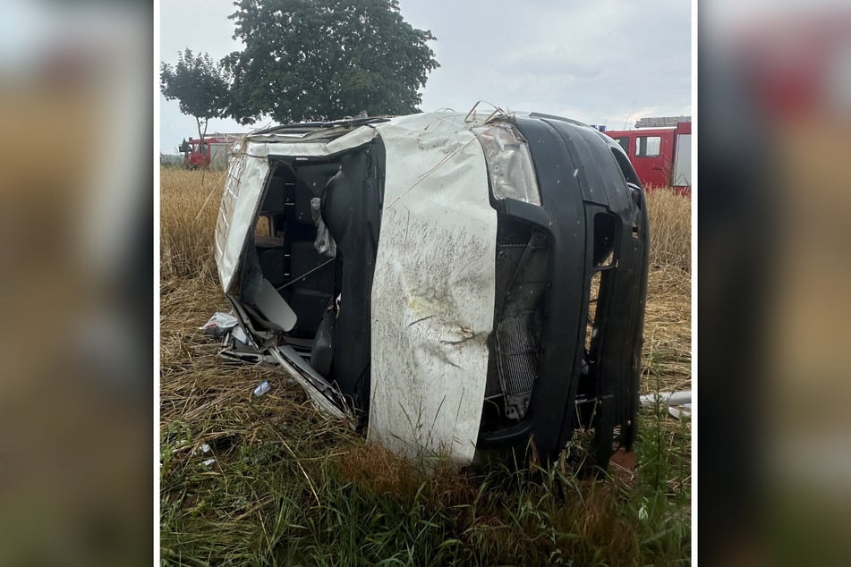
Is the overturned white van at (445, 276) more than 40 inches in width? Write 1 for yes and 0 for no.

1

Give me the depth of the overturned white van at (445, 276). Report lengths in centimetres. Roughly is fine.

Roughly 325 centimetres

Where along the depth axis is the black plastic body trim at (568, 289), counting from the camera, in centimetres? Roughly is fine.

Roughly 321 centimetres

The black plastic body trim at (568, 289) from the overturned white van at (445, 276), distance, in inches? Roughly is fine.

Roughly 23 inches

